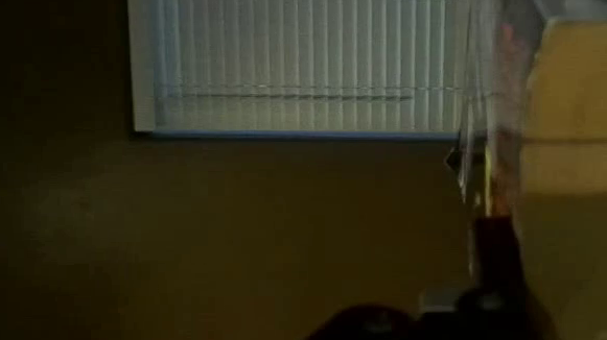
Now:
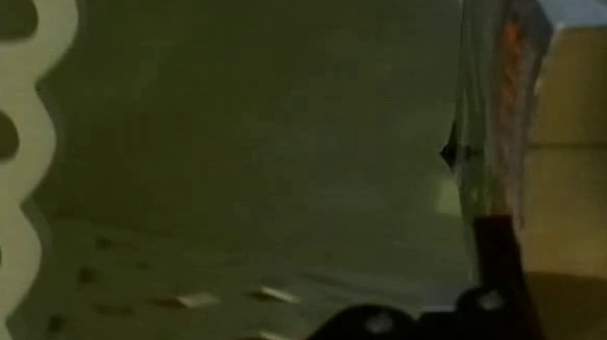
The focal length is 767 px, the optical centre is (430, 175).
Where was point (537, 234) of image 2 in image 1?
moved
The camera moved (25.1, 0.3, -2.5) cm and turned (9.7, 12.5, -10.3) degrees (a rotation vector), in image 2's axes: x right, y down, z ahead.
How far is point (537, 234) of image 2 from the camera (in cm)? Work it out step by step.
Same point in image 1: it moved, so can't triangulate
Depth ≈ 13.8 cm
